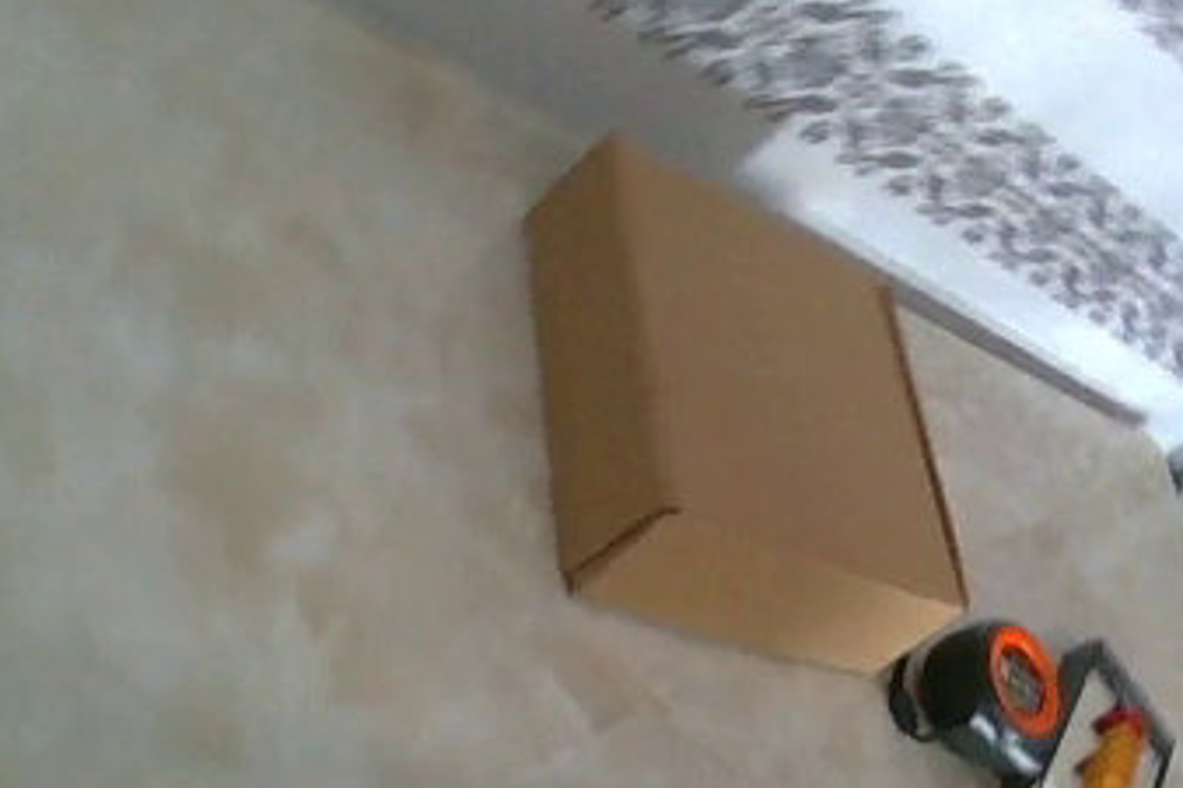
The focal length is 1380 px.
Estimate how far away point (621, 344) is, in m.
0.445
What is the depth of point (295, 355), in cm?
40.1
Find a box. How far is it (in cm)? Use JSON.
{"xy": [750, 499], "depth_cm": 44.1}
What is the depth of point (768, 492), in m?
0.449
